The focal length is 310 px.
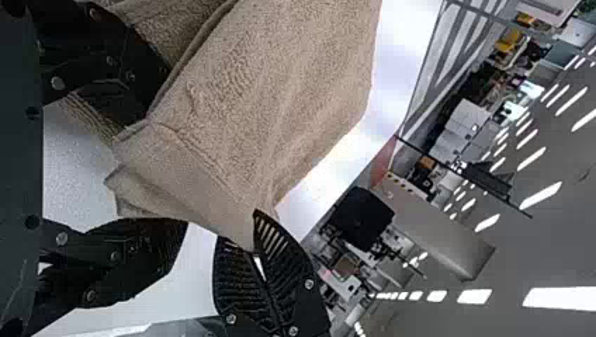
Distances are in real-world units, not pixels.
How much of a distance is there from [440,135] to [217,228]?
29.321 ft

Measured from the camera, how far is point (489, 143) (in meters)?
8.259

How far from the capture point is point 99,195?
7.36 inches

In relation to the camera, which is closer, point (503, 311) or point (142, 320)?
point (142, 320)

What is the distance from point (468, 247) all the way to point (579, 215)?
6.845 ft

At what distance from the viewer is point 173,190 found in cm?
13.5

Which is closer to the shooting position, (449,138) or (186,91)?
(186,91)

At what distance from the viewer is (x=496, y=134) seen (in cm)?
824.8

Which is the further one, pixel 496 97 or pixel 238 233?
pixel 496 97

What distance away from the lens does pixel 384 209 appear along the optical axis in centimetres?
437.6

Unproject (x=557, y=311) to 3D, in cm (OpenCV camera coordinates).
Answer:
(281.8, 156.8, 328.2)

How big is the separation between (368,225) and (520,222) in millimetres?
3191

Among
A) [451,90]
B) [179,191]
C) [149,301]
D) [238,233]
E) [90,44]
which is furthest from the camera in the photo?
[451,90]

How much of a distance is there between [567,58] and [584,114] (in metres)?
3.078

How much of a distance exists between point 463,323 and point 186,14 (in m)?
5.974

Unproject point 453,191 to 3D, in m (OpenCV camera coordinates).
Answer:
(4.359, 0.690, 8.518)

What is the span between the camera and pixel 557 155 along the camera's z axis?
230.57 inches

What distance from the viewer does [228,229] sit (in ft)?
0.521

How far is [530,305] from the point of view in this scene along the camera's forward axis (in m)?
3.674

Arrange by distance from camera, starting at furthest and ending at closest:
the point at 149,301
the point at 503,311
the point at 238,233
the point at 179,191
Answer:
the point at 503,311, the point at 149,301, the point at 238,233, the point at 179,191

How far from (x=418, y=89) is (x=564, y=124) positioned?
456.9 centimetres

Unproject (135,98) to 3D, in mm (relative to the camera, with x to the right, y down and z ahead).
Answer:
(-71, -30, 133)

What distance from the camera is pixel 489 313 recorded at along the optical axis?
4.358 m
